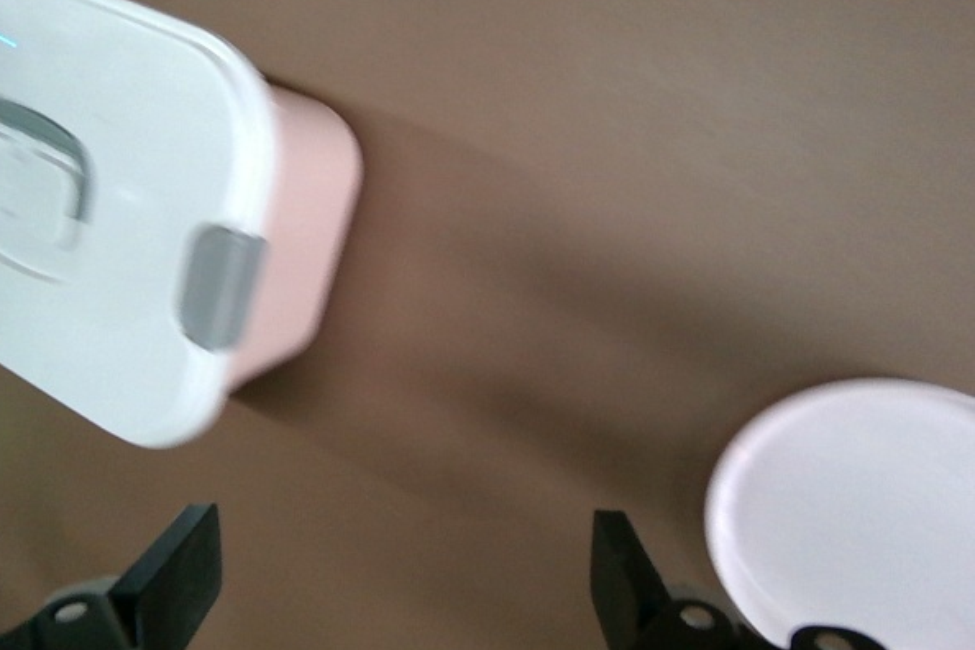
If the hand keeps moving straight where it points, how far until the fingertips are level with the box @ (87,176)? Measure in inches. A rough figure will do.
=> ~8 in.
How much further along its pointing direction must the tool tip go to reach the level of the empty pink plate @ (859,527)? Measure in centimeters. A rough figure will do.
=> ~19 cm.
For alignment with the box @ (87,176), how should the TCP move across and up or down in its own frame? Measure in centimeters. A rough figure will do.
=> Left: 19 cm / up: 10 cm.
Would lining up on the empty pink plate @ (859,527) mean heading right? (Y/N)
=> Y.
